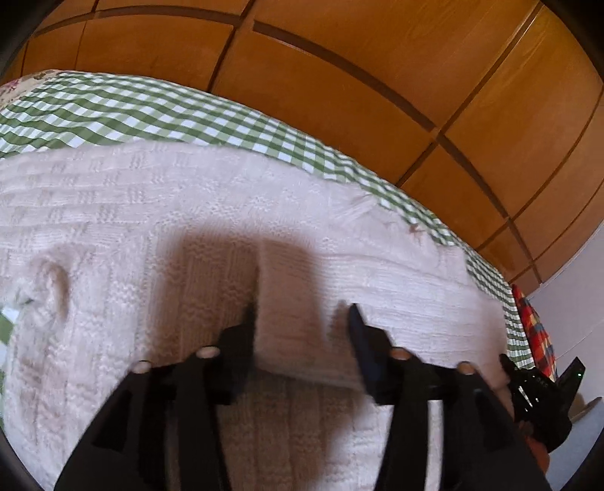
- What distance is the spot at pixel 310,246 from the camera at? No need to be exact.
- ~161 mm
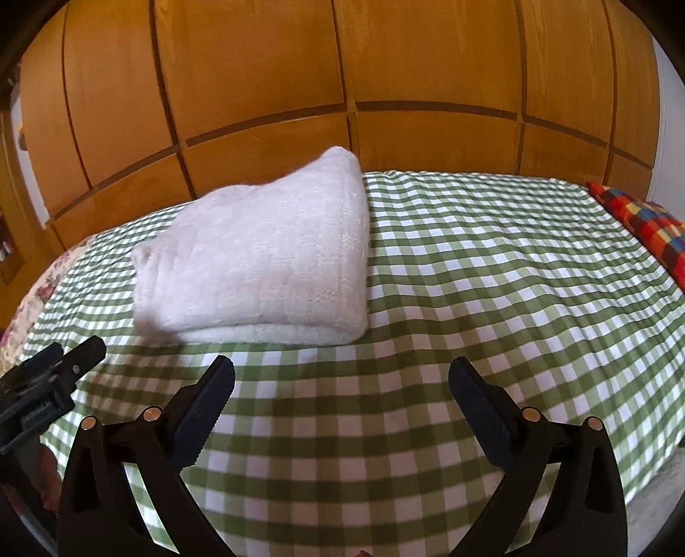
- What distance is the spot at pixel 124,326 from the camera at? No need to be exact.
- ~248 mm
